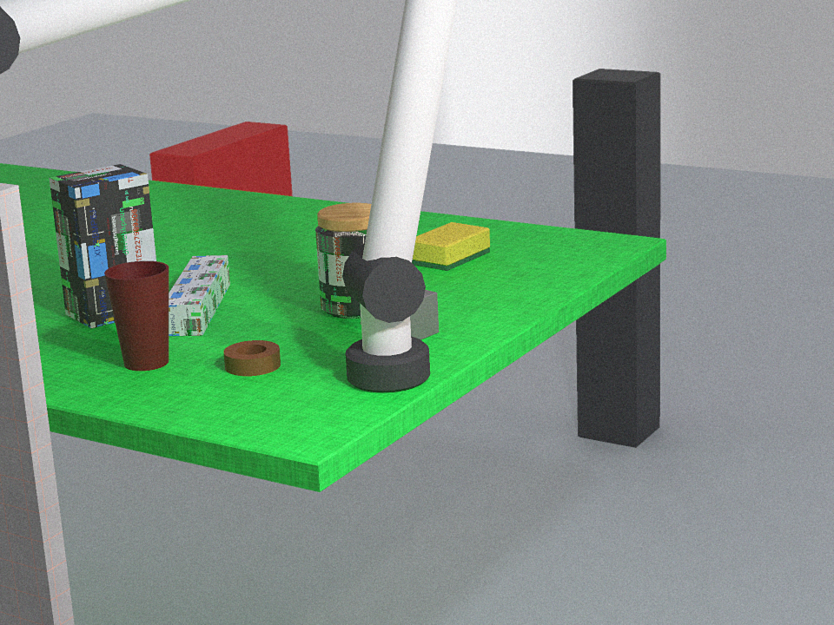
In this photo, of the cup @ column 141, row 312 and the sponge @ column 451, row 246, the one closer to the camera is the cup.
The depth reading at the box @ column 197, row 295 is 186cm.
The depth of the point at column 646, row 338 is 371cm.
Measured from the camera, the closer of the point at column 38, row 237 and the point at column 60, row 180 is the point at column 60, row 180.
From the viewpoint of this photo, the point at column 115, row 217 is 187cm away.
